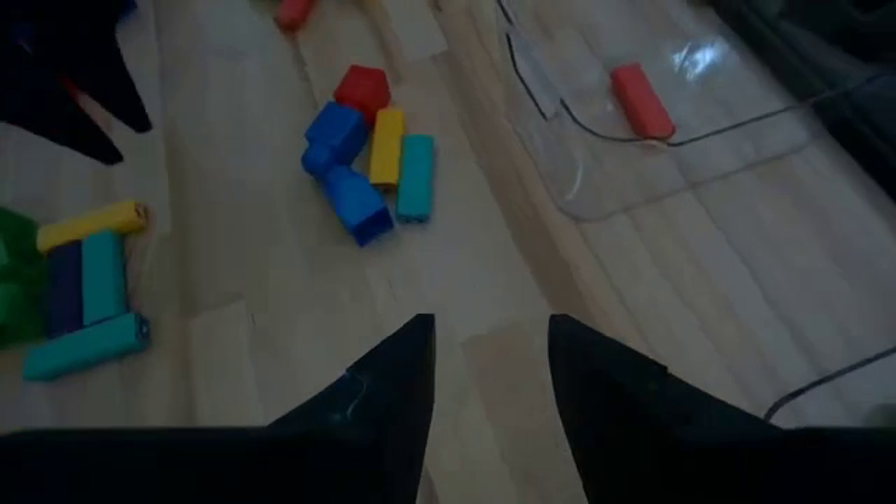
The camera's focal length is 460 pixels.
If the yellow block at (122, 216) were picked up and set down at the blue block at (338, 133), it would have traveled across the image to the right.
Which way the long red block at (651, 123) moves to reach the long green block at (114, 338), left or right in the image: left.
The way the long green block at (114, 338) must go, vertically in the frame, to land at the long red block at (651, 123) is up.
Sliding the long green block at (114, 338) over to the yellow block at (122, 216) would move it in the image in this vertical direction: up.
